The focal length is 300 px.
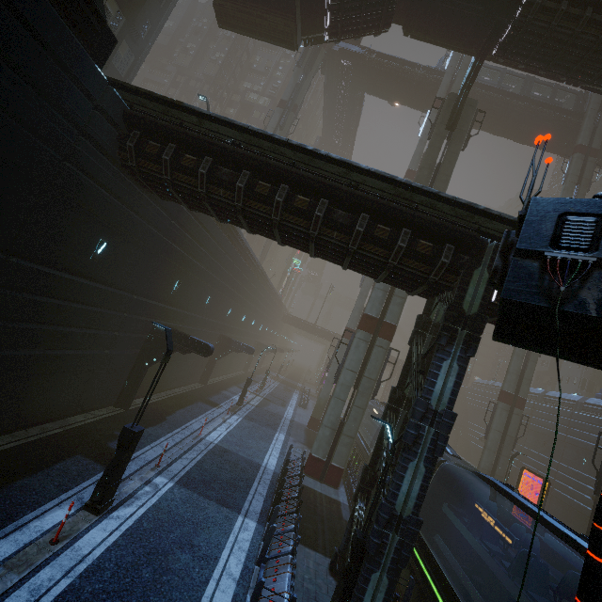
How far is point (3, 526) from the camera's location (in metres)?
7.32

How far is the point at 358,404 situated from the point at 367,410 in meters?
12.3

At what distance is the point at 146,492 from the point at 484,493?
12.9 meters

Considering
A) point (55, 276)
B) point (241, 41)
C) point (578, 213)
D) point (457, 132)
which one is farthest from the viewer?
point (241, 41)

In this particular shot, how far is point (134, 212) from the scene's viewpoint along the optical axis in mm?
12352

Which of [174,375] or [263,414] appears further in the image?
[263,414]

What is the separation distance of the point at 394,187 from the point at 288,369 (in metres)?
74.0

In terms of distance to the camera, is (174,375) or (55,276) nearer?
(55,276)

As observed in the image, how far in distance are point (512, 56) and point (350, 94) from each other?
2740cm

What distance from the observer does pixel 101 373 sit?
47.4 feet

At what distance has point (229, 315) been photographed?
30.1 m

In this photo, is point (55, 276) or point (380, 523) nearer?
point (380, 523)

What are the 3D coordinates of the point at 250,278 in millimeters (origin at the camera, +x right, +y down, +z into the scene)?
(-5240, -2302, 31344)

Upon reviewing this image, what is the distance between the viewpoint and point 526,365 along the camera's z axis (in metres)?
27.9

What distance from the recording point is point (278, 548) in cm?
974

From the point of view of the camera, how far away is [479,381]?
56.8 meters

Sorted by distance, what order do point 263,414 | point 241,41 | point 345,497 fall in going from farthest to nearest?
point 241,41 > point 263,414 > point 345,497

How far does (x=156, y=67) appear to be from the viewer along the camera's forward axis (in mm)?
58531

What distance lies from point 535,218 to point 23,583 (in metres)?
11.3

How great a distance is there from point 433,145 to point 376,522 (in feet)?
72.1

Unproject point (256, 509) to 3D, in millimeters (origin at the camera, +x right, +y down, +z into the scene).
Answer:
(-1821, 8490, 12266)

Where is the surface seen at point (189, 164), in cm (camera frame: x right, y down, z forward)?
(-364, -447, 982)

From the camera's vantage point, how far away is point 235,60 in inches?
2275
